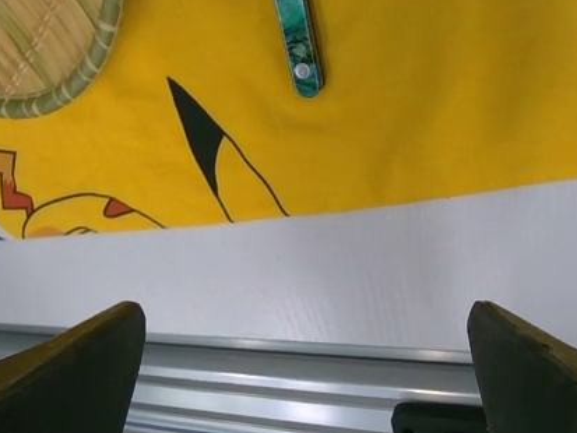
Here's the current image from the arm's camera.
How much distance separates the camera from point (390, 193), in centimeters?
around 24.6 centimetres

What's the straight distance from point (189, 218) over to point (454, 270), in centimeters?
around 14.0 centimetres

What's the distance to point (150, 45) from the camera position, in centimeters?
around 25.0 centimetres

Depth estimate for point (454, 270), please. [centimeters]
around 25.5 centimetres

How far away from the viewer does point (424, 400) sit, in centimeters?
around 30.0 centimetres

Which is closer to where the photo was taken from, point (517, 423) or point (49, 63)?
point (517, 423)

Depth to point (189, 218), please. [centimeters]
around 29.7 centimetres

